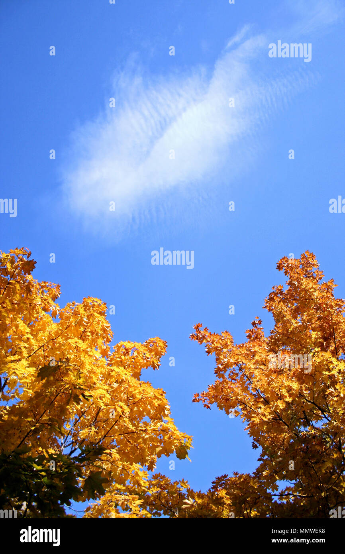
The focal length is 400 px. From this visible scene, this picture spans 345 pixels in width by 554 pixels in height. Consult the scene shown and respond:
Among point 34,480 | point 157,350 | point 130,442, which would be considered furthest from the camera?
point 157,350

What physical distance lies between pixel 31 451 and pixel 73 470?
1.82 meters

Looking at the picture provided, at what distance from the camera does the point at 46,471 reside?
4.77m

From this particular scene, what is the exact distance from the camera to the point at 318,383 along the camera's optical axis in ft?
23.5

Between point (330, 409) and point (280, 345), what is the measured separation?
2117 mm

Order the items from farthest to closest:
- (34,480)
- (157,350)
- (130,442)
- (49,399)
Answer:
(157,350) > (130,442) > (49,399) > (34,480)

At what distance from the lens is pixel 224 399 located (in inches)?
339

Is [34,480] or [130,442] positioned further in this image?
[130,442]

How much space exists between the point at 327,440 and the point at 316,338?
1928 mm

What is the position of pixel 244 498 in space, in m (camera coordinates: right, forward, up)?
(1.29, 7.23, -3.99)

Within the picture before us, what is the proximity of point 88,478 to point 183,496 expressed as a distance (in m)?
3.83

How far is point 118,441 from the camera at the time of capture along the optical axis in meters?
7.04

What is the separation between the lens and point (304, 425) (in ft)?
25.6

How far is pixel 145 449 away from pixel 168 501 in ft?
6.67

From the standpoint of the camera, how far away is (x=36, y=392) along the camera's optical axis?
227 inches

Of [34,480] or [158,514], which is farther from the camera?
[158,514]

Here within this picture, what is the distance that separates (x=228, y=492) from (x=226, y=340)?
310 centimetres

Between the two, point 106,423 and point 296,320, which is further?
point 296,320

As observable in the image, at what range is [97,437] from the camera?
278 inches

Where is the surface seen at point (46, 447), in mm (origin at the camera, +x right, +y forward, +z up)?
(-1869, 5910, -2517)

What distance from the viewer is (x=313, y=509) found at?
675cm
